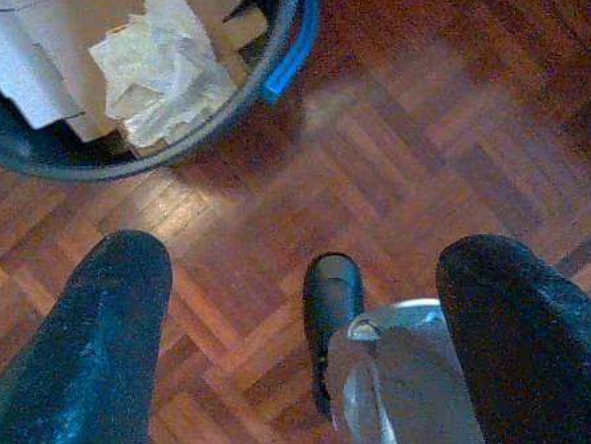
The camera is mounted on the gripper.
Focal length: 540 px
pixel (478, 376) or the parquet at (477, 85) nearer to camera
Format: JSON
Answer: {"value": "pixel (478, 376)"}
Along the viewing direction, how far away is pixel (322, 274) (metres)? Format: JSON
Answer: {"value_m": 0.628}
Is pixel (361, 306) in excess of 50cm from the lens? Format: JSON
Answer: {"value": true}
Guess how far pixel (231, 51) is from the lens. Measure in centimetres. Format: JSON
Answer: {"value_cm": 46.8}
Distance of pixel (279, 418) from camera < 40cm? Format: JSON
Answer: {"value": false}
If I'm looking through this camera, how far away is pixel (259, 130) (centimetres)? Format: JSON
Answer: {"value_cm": 64.4}
